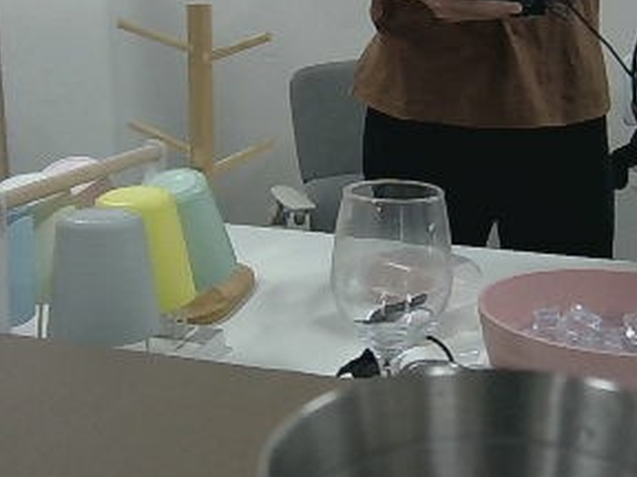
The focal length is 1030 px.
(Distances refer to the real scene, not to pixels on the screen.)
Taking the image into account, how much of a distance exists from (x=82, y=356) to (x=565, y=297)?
385 millimetres

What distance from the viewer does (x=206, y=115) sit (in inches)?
41.92

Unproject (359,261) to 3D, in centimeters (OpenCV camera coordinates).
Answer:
(2.5, 1.4, 61.7)

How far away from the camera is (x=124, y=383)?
1.872ft

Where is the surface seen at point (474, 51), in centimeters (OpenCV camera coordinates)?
(21.8, -26.2, 142.7)

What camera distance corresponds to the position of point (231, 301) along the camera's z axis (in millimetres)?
1015

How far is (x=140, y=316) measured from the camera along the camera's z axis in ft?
2.313

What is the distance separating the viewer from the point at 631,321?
2.542ft

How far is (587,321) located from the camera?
0.750m

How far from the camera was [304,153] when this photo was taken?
88.34 inches

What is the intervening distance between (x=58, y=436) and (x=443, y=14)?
0.924 m

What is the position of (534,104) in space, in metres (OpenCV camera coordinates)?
(0.303, -0.188, 1.427)

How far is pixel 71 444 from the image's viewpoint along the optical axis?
0.497m

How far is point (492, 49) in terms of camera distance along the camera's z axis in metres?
1.419

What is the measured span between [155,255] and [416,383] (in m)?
0.490

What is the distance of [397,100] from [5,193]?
87.1 cm
